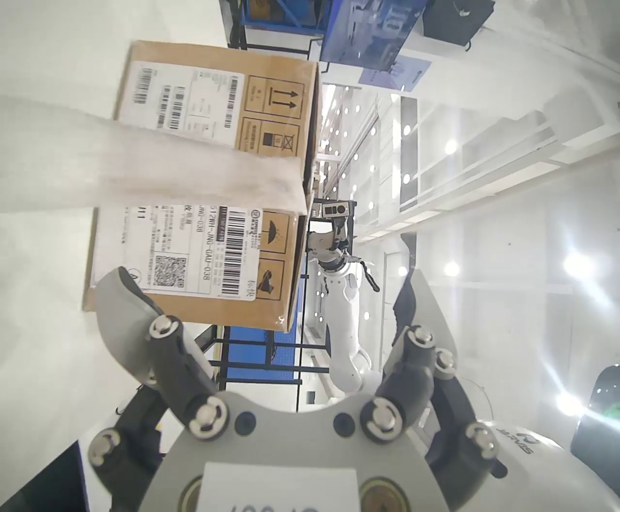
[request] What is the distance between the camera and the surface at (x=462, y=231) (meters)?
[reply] Maybe 4.664 meters.
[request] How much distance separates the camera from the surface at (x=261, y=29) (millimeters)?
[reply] 2670 millimeters from the camera.
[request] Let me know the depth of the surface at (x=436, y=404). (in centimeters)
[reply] Somewhere near 7.5 centimeters.
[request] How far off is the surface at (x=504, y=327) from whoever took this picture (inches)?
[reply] The depth is 151.6 inches.
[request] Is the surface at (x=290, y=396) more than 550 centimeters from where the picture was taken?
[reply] no
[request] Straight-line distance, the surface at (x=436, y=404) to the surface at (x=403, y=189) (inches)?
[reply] That's roughly 236.2 inches.
